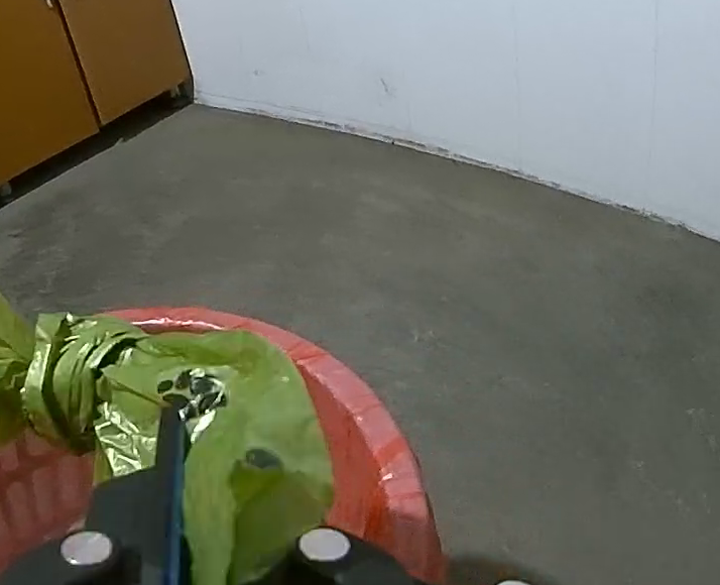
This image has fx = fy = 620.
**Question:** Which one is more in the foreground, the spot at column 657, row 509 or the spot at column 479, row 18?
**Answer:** The spot at column 657, row 509 is in front.

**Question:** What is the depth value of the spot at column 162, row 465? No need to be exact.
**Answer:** The spot at column 162, row 465 sits about 9 cm away.

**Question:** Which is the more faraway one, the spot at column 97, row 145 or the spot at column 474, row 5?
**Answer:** Probably the spot at column 97, row 145.

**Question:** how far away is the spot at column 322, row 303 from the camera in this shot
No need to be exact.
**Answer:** Around 108 cm.

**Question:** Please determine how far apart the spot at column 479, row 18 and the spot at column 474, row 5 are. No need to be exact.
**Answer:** I'd say 3 cm.

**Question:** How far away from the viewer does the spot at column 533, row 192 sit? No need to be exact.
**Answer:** 128 cm or so.

